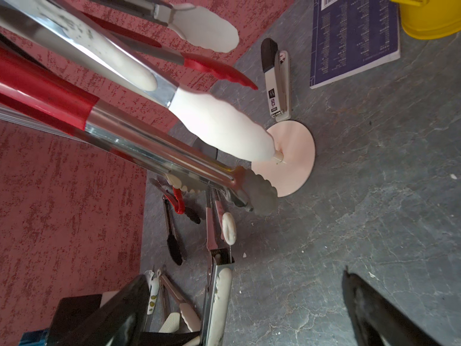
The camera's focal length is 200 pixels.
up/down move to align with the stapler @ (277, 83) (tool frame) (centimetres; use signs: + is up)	6
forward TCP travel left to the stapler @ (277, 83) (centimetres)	34
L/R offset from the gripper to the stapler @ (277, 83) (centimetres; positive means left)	-6
